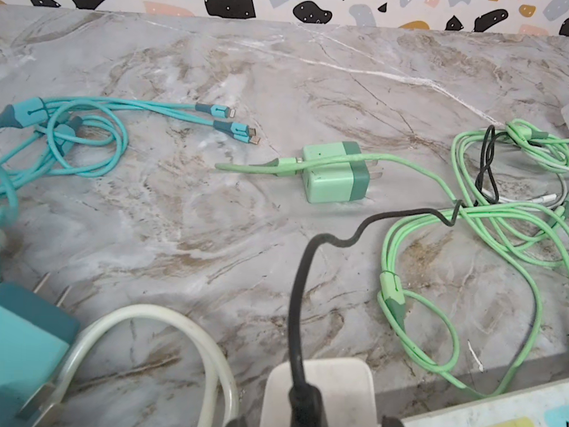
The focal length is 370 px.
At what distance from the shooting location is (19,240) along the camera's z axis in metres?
0.255

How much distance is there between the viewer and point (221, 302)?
23.7 cm

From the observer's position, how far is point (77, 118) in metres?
0.313

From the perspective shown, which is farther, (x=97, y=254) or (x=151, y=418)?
(x=97, y=254)

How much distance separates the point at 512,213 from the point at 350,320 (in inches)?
6.70

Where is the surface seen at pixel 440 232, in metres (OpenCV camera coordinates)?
(0.123, 0.015, 0.282)

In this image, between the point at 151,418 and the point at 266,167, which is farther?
the point at 266,167

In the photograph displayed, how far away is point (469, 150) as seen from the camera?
0.345 meters

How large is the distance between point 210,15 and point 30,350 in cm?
40.6

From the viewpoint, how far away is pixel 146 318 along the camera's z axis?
225mm

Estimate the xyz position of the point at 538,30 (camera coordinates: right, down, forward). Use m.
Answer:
(0.373, -0.250, 0.521)

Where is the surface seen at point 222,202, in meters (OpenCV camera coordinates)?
(-0.044, -0.007, 0.285)

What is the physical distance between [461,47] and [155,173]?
399 mm

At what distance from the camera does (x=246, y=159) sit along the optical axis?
0.314m

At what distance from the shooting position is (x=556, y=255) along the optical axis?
278mm

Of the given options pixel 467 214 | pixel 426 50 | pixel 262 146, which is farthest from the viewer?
pixel 426 50

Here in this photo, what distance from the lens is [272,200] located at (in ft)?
0.949

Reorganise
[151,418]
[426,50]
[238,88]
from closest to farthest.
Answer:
1. [151,418]
2. [238,88]
3. [426,50]

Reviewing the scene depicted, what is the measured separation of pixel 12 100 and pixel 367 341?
0.331 metres

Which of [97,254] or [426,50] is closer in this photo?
[97,254]

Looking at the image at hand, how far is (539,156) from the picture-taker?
0.329 m

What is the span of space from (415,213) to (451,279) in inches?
2.21

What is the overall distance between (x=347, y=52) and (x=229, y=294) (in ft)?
1.018
